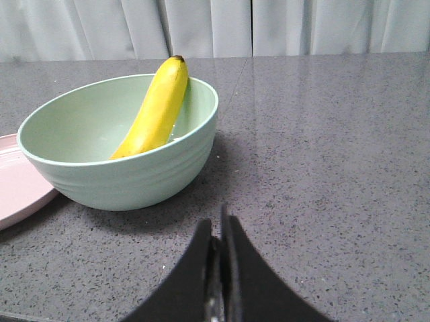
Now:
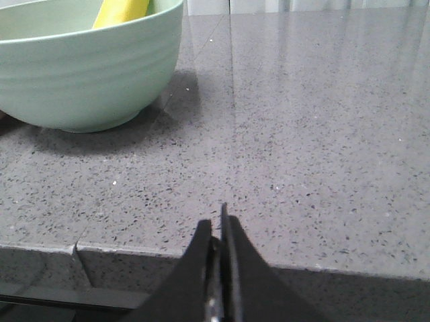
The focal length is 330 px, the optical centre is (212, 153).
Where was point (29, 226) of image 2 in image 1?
[99, 311]
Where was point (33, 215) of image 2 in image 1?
[100, 299]
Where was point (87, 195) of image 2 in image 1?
[141, 280]
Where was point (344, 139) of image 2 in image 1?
[359, 227]
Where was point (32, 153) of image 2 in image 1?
[91, 229]
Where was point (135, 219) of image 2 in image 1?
hidden
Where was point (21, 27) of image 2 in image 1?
[77, 109]
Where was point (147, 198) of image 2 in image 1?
hidden
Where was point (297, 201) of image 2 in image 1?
[318, 297]
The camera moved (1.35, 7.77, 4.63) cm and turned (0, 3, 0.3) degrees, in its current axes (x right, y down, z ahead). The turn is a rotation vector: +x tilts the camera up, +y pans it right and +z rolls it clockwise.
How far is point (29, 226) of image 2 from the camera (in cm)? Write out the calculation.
Same point in image 1: (99, 311)
Lens distortion: small
With the camera's turn undone = (99, 311) rotated by (0, -3, -0.3) degrees = (80, 315)
Disparity in y = 315 − 226 = 89 px
Pixels from centre = 315 − 153 = 162 px
Depth = (focal length × move down − pixels from centre × move ahead) ÷ disparity = (330 × 7.77 − 162 × 4.63) ÷ 89 = (2564.1 − 750.06) ÷ 89 = 1814.04 ÷ 89 = 20.4 cm
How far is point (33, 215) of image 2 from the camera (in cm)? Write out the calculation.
Same point in image 1: (100, 299)
Lens distortion: small
With the camera's turn undone = (100, 299) rotated by (0, -3, -0.3) degrees = (81, 302)
Disparity in y = 302 − 215 = 87 px
Pixels from centre = 302 − 153 = 149 px
Depth = (focal length × move down − pixels from centre × move ahead) ÷ disparity = (330 × 7.77 − 149 × 4.63) ÷ 87 = (2564.1 − 689.87) ÷ 87 = 1874.23 ÷ 87 = 21.5 cm
